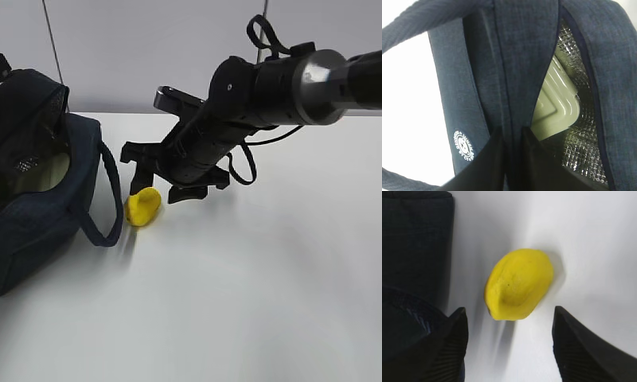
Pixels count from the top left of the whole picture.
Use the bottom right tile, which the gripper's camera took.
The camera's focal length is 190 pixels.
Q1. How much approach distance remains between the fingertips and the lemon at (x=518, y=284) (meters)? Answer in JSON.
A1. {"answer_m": 0.027}

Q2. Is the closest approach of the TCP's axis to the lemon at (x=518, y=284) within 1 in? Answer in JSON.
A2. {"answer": true}

